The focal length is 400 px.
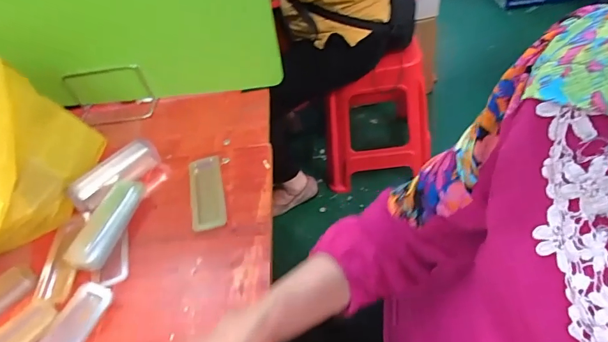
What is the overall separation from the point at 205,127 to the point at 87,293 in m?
0.331

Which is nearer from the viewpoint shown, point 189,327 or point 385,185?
point 189,327

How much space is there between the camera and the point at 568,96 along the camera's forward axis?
9.19 inches

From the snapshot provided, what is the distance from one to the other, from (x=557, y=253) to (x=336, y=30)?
0.831m

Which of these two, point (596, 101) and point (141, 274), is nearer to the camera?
point (596, 101)

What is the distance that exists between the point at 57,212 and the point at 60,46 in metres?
0.270

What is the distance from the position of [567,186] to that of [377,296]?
9.18 inches

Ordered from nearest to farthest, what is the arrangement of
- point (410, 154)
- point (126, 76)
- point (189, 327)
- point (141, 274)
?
1. point (189, 327)
2. point (141, 274)
3. point (126, 76)
4. point (410, 154)

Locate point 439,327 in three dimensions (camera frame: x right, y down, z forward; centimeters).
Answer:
(14.6, 16.8, 42.8)

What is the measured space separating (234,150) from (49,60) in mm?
346

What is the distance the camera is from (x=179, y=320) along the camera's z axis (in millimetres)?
463

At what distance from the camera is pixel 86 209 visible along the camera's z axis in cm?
58.7

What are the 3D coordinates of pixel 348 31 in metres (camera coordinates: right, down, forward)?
(0.109, -0.342, 0.978)

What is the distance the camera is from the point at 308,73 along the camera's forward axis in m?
1.021

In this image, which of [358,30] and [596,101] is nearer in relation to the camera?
[596,101]

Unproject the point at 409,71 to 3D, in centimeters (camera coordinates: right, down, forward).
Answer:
(29.3, -27.7, 110.6)

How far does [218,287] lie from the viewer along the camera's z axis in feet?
1.585

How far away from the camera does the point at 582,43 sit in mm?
236

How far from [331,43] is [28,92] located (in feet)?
2.141

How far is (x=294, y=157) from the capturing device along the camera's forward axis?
68.47 inches

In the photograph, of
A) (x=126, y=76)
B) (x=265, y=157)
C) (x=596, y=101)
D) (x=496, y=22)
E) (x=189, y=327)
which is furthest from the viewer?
(x=496, y=22)

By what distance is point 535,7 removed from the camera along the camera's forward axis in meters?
2.078

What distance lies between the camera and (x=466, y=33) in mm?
2225
